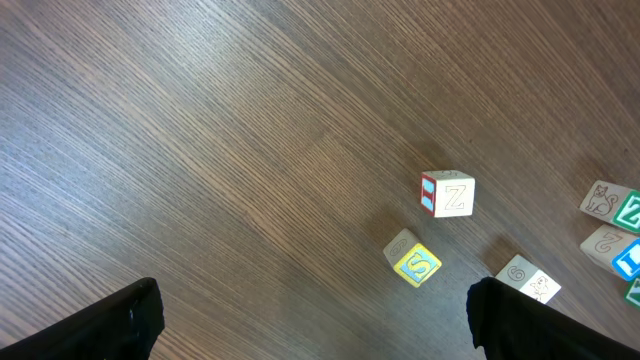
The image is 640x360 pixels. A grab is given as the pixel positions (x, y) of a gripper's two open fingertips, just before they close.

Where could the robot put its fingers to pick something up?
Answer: [[403, 185], [477, 185]]

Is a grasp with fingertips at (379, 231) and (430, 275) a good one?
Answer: Yes

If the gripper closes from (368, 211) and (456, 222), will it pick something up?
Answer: No

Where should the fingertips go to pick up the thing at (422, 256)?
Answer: [[387, 282], [434, 224]]

